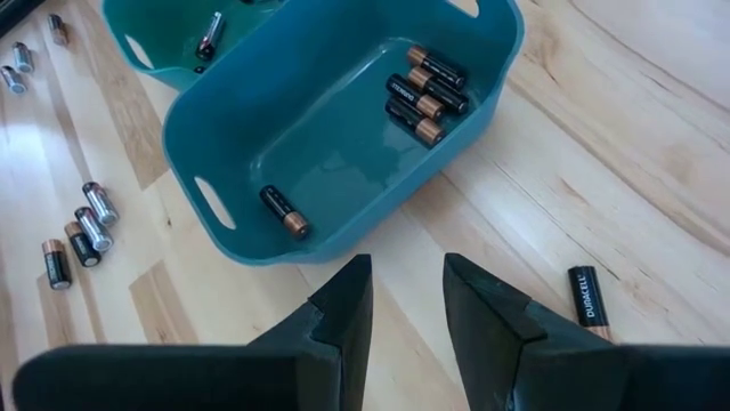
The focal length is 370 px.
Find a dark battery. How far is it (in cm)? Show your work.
Position in the image: (590, 299)
Opposite edges: (575, 307), (601, 300)
Size in the image = √((601 − 575)² + (307 − 300)²) = 27 px
Physical size ≈ 1.3 cm
Depth = focal length × physical size ÷ size in the image = 370 × 1.3 ÷ 27 = 17.8 cm
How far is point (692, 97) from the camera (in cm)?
22.3
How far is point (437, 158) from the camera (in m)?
0.219
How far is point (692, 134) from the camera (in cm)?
21.6
